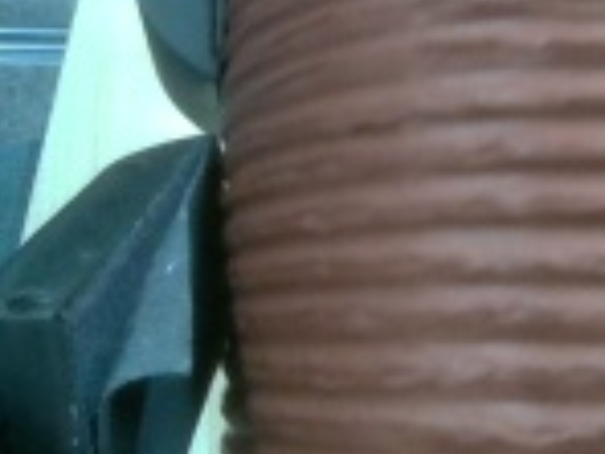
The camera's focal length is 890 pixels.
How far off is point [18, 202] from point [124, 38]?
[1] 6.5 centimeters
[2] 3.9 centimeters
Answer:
[1]
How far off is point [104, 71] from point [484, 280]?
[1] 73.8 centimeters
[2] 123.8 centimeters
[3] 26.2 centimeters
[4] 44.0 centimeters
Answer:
[3]
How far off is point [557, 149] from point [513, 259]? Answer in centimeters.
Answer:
0.8 centimeters
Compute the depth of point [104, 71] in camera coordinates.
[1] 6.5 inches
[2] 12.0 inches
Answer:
[2]
